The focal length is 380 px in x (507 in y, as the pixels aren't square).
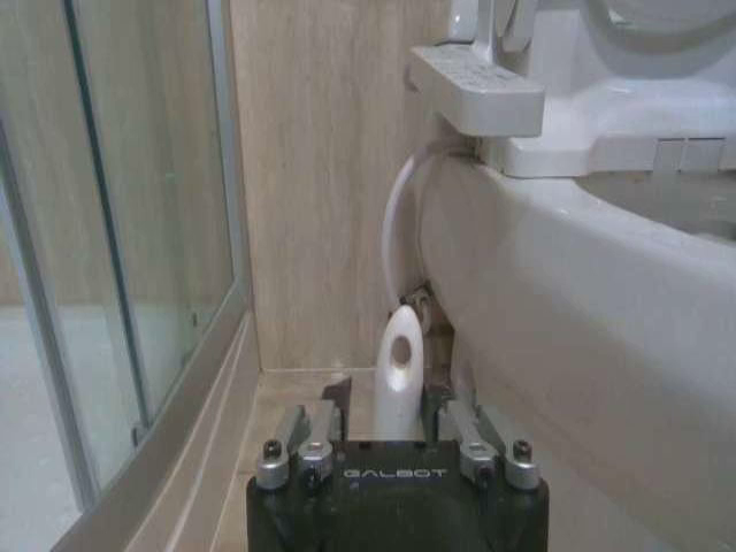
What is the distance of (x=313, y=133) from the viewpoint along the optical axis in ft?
2.25

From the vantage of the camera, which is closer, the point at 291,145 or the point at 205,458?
the point at 205,458

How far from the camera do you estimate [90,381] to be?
1.183 ft

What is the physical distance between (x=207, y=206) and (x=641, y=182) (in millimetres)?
625

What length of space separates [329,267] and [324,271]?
0.01m

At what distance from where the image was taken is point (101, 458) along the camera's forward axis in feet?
1.19

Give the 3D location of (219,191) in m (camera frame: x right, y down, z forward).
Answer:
(-0.266, -0.118, 0.667)

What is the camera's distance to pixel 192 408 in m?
0.55

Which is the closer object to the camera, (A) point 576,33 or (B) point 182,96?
(A) point 576,33

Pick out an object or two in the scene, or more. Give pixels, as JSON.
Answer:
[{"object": "toilet brush handle", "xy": [401, 363]}]

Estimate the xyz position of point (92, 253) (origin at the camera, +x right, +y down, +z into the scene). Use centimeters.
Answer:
(-27.4, -1.9, 37.0)

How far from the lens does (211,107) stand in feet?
2.09

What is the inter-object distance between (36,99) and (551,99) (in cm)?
48.7

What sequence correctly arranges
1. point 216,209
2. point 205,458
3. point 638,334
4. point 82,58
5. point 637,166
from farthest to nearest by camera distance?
point 216,209 → point 205,458 → point 637,166 → point 82,58 → point 638,334

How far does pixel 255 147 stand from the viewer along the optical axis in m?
0.67

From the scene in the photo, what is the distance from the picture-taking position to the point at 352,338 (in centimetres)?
81.1

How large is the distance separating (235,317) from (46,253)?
41.0 cm

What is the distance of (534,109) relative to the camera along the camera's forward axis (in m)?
0.26
